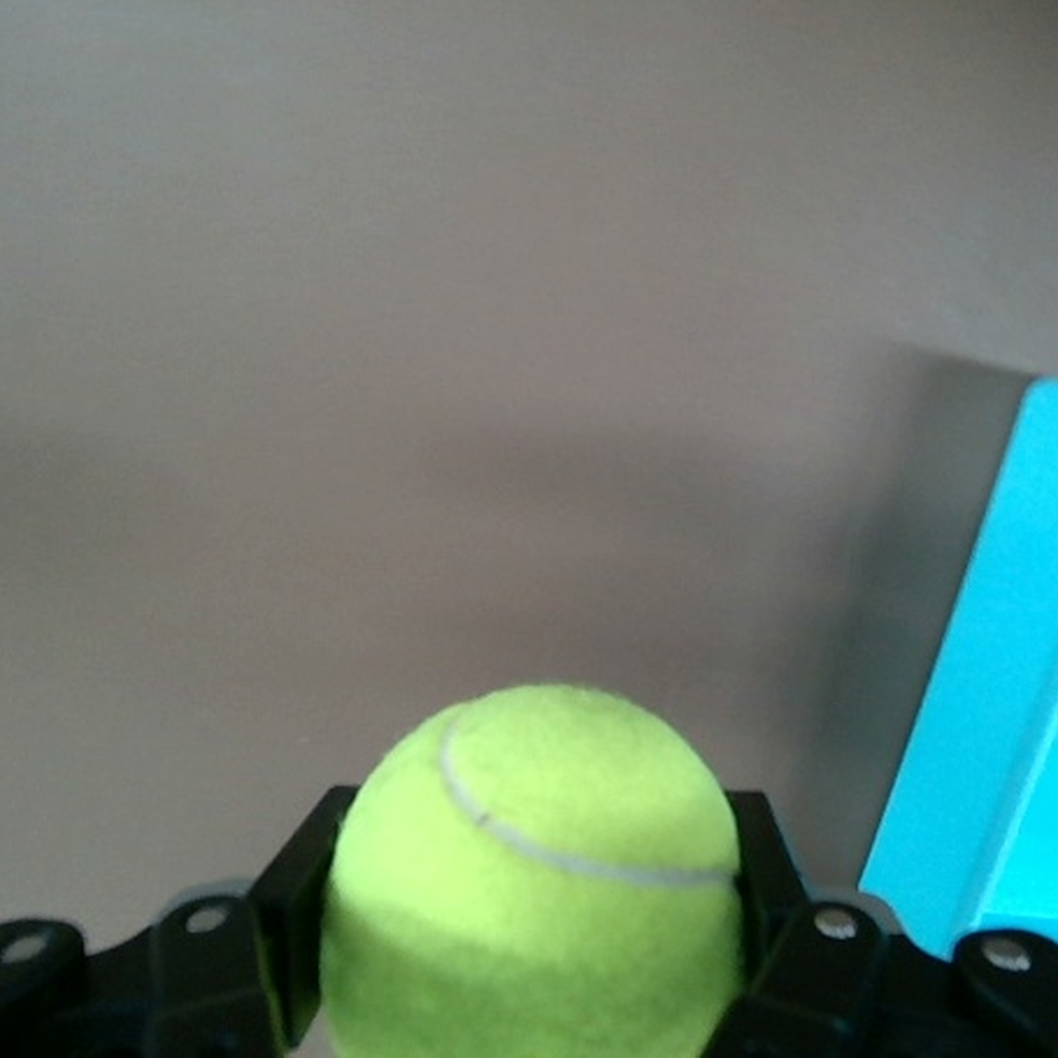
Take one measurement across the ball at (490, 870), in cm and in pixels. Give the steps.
True span ≈ 6.0 cm
Edges: (331, 870), (740, 870)
Span in the image = 740 - 331 = 409 px
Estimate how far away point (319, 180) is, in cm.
36.4
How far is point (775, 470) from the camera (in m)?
0.43
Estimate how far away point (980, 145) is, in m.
0.41
